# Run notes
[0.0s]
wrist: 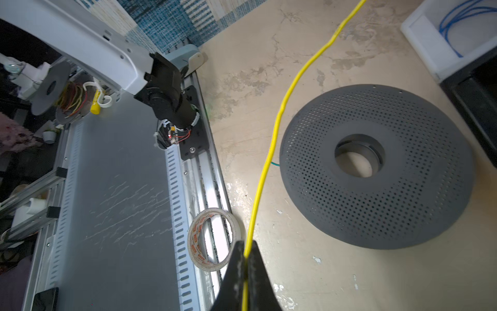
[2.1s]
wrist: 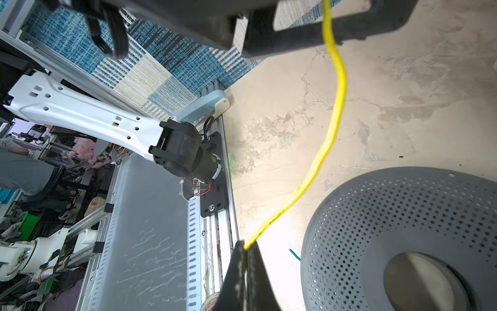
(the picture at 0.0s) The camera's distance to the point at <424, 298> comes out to 20.4 cm.
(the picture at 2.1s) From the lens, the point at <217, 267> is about 31.9 cm away.
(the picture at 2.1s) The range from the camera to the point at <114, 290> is 44.4 cm.
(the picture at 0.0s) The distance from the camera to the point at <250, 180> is 33.1 cm.
